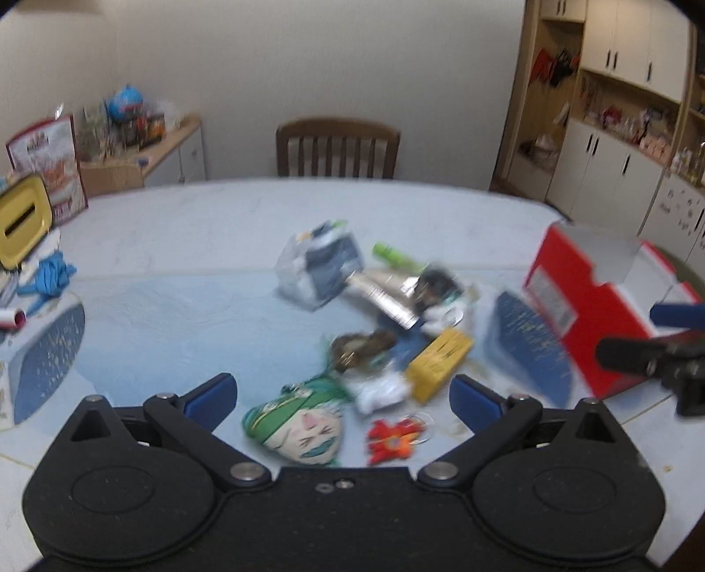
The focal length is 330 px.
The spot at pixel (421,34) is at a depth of 36.6 in.
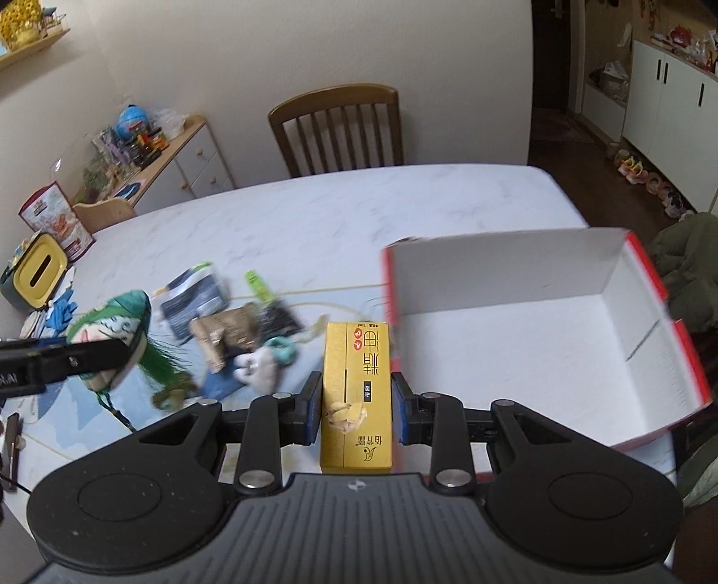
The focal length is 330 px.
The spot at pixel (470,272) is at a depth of 13.3 in.
